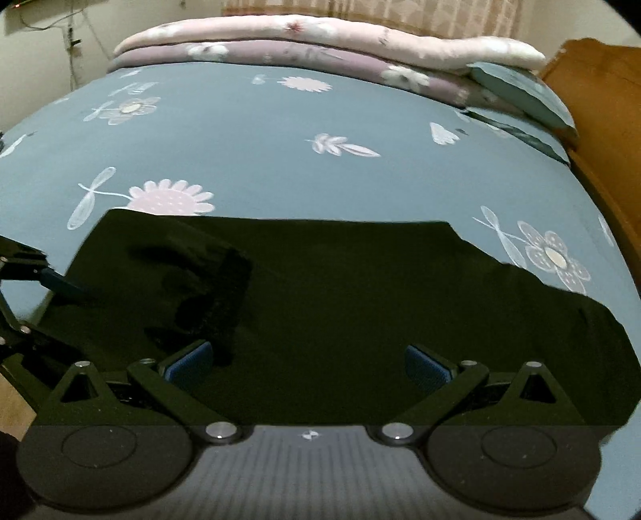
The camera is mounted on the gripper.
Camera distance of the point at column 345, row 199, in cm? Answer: about 37.3 centimeters
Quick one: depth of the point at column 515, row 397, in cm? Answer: about 5.8 centimeters
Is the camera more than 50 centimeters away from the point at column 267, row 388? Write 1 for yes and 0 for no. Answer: 0
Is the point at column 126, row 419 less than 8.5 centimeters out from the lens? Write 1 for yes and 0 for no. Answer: 1
